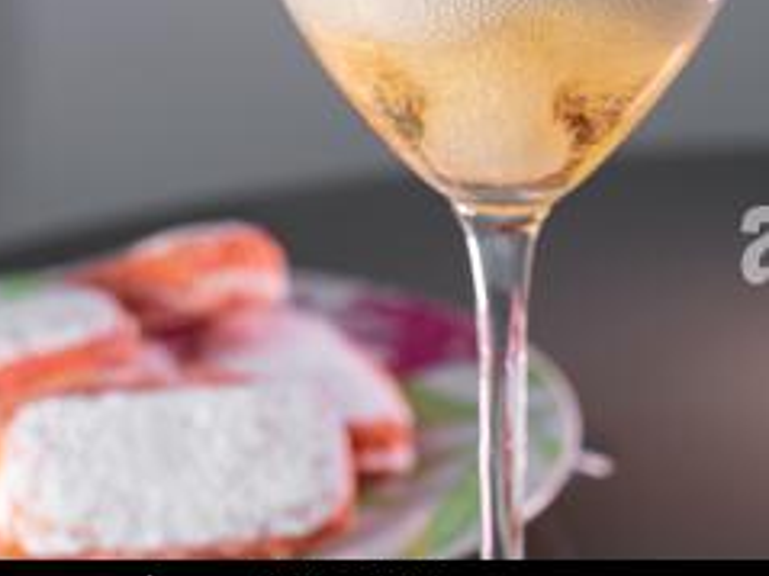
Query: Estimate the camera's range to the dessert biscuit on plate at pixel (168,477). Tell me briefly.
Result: It's roughly 0.638 m from the lens.
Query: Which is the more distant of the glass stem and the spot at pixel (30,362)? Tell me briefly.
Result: The spot at pixel (30,362), it's more distant.
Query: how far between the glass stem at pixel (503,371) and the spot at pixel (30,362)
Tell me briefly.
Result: I get 0.184 m.
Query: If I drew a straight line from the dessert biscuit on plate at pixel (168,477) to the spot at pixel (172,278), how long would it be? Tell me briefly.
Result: ~0.136 m
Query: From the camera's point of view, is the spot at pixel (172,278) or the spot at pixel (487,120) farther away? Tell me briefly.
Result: The spot at pixel (172,278) is further.
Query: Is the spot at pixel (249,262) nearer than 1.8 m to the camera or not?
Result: Yes
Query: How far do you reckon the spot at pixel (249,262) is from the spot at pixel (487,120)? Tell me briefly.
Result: Somewhere around 0.237 m.
